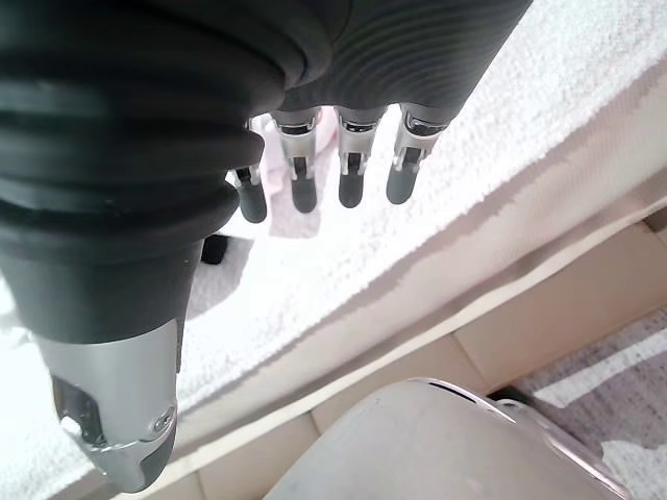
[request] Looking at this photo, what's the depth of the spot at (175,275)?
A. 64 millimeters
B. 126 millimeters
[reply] A.
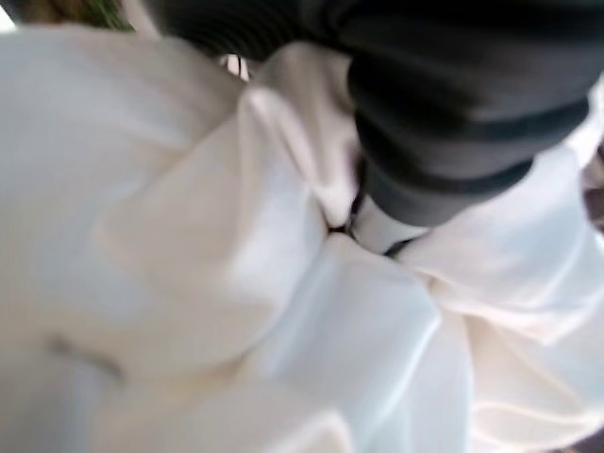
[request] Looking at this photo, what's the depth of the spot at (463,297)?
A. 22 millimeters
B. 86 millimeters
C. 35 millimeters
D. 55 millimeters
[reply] B.
